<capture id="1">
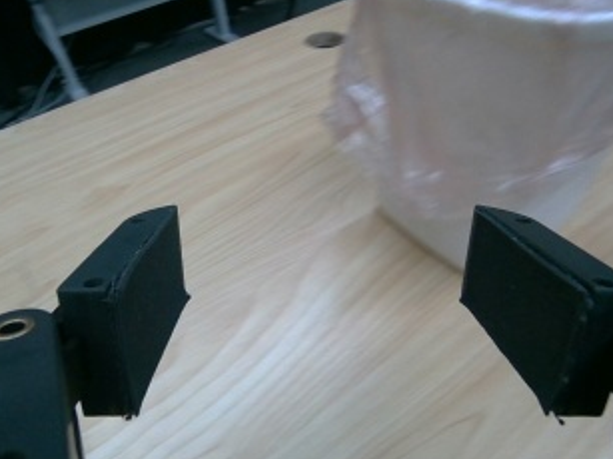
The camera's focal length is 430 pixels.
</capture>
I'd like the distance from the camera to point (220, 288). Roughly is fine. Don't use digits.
twenty-seven centimetres
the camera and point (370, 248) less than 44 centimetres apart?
yes
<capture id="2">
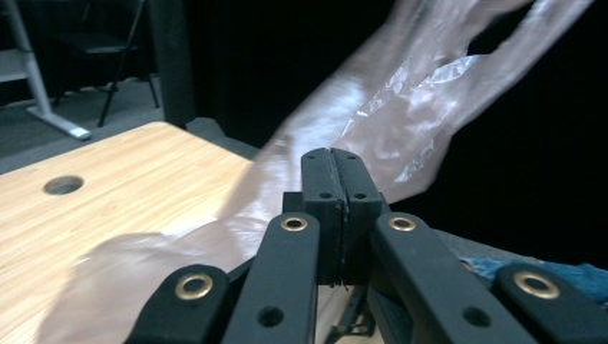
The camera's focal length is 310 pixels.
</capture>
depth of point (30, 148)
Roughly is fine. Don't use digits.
one hundred fifty-one centimetres
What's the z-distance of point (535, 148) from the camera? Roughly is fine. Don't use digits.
one hundred two centimetres
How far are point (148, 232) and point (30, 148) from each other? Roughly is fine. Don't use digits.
one hundred fifty-nine centimetres
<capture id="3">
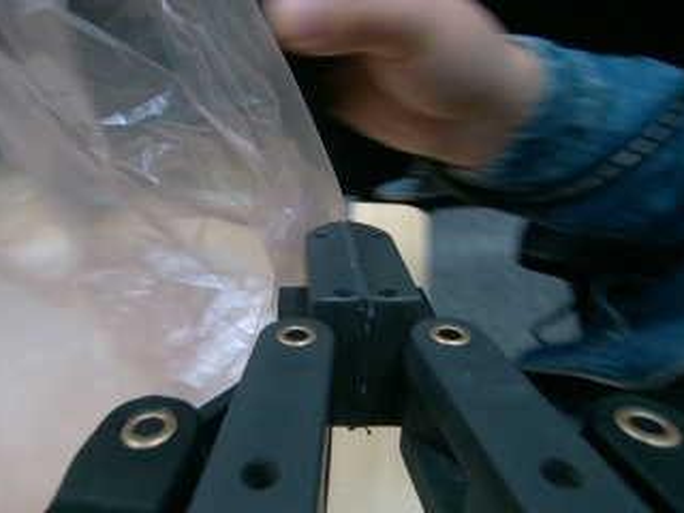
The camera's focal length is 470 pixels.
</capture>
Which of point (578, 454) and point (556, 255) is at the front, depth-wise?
point (578, 454)
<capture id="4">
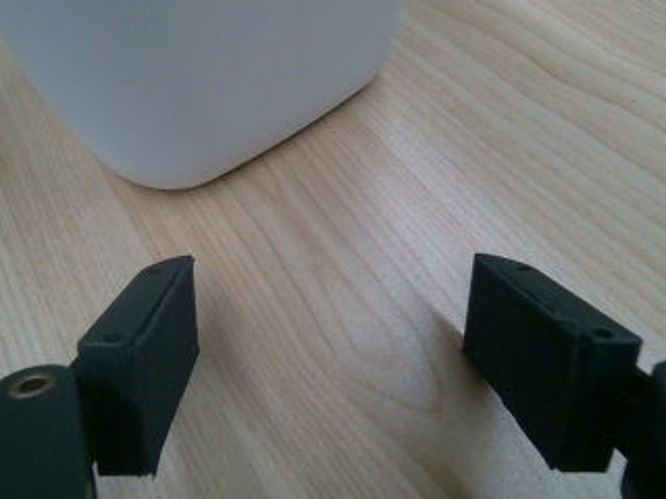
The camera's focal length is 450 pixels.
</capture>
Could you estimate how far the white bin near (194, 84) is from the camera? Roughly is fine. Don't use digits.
ten centimetres
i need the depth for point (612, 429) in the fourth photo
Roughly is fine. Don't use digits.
seven centimetres
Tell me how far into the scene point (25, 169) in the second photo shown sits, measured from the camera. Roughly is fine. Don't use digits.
forty-eight centimetres
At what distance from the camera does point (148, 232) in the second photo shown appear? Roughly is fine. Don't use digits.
forty-two centimetres
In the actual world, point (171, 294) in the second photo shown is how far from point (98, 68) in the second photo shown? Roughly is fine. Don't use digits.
two hundred forty-seven centimetres
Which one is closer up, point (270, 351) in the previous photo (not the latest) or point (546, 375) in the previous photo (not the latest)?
point (270, 351) in the previous photo (not the latest)
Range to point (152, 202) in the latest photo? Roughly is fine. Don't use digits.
twelve centimetres
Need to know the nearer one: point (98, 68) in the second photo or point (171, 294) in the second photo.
point (171, 294) in the second photo
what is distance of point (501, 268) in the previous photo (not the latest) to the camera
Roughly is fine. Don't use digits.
one hundred thirty-four centimetres
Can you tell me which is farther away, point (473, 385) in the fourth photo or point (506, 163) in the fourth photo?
point (506, 163) in the fourth photo
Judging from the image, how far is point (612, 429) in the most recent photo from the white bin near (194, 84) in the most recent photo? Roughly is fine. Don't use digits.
ten centimetres
